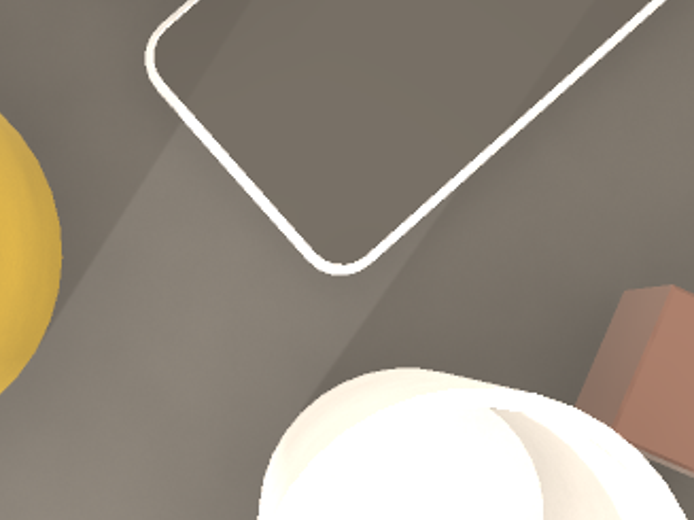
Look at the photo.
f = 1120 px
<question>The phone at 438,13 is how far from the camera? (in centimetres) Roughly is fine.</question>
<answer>26 cm, roughly.</answer>
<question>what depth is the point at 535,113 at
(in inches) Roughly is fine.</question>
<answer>It's 10 in away.</answer>
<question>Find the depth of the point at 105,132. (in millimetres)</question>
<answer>263 mm or so.</answer>
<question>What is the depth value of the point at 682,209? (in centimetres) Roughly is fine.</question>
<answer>Estimated at 27 cm.</answer>
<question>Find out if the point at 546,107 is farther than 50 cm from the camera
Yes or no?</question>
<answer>No</answer>
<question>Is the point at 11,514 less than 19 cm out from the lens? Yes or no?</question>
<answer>No</answer>
